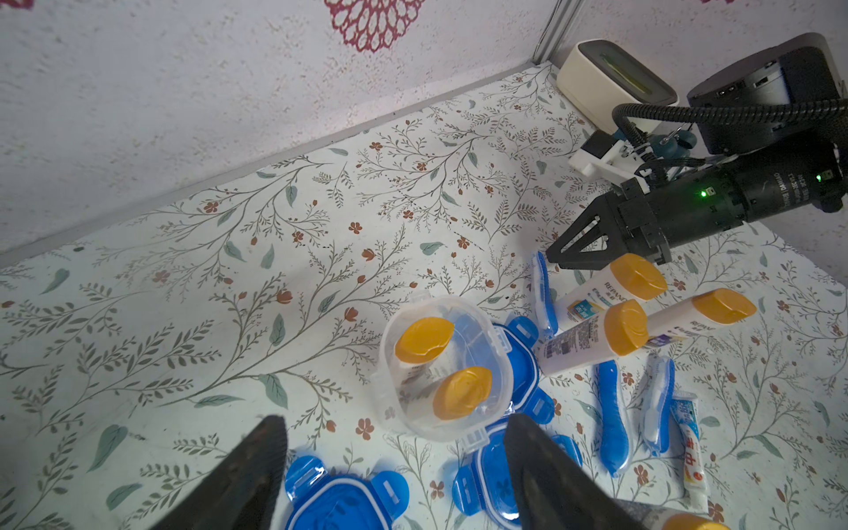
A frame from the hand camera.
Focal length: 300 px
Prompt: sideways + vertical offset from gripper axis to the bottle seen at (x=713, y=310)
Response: 27.8 cm right and 6.7 cm down.

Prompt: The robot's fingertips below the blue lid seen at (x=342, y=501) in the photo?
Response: No.

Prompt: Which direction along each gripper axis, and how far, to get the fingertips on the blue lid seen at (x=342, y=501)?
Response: 5.0 cm left, 18.7 cm down and 7.3 cm forward.

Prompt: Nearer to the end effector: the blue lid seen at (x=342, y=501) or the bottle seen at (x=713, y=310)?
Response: The blue lid.

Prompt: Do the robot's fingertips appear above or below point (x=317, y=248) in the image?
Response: Below.

